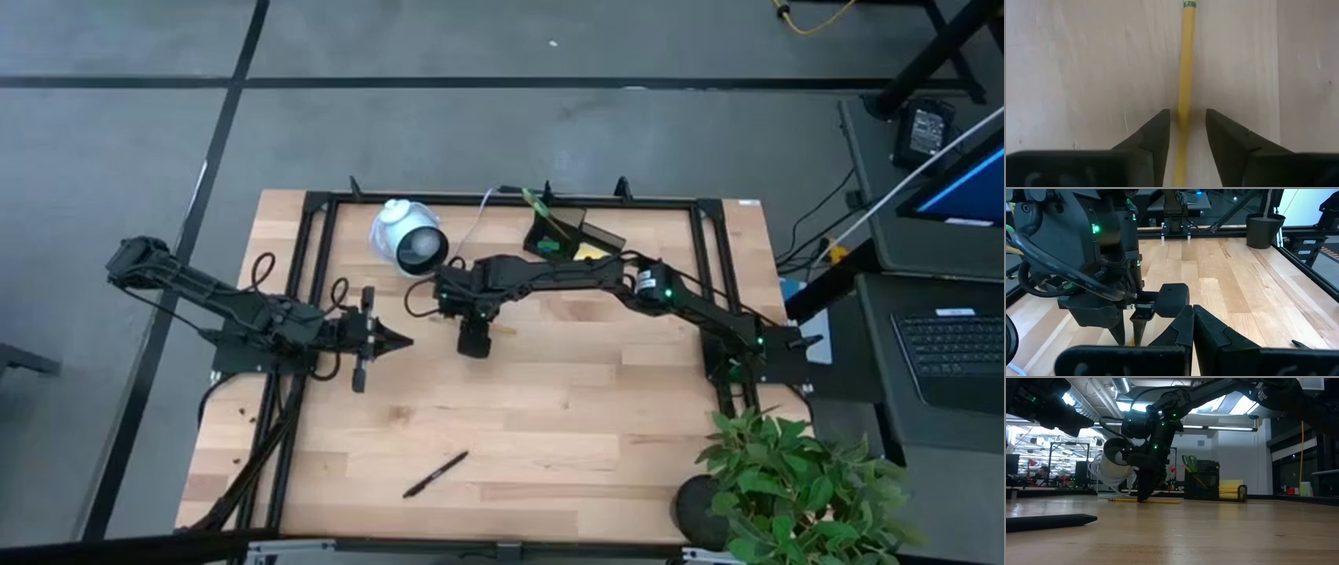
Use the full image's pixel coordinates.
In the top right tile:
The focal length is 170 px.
**My fingers vs the yellow pencil seen at 1186,61: how far apart, left to right? Use m. Digits only. Use signs: + is left.**
0.003

**For the gripper to line up with the yellow pencil seen at 1186,61, what vertical move in the tool frame is needed? Use m. Digits only. Positive means down.**
-0.039

